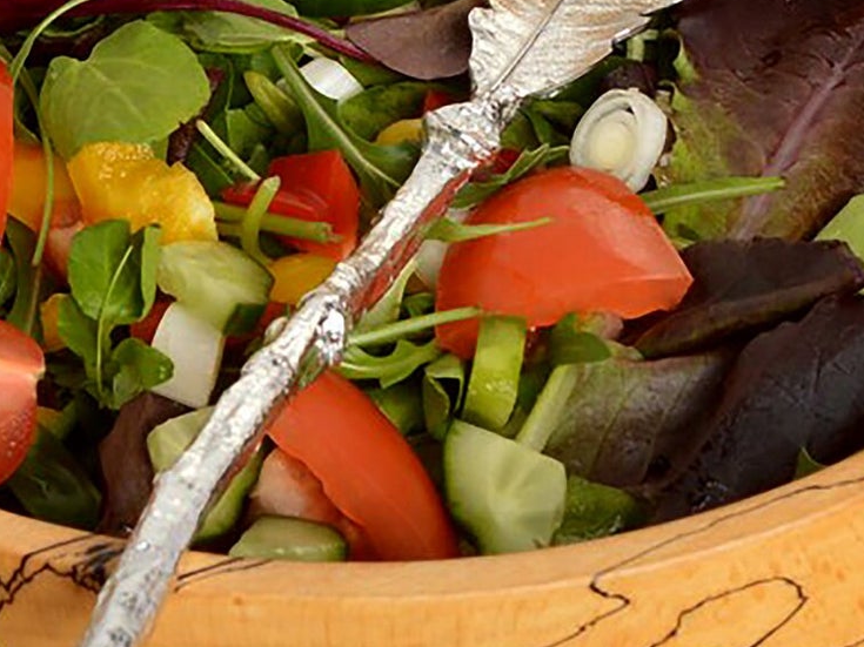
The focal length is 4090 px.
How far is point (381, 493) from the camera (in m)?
0.65
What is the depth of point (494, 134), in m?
0.70
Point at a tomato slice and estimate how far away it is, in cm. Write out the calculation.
Position in the image: (561, 257)
Edges: (440, 280), (665, 236)
Size in pixels = sqrt((665 - 440)^2 + (280 - 236)^2) = 229 px
True size: about 3.8 cm
Distance = focal length * true size / size in pixels = 4090 * 3.8 / 229 = 67.9 cm
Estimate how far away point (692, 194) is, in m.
0.70
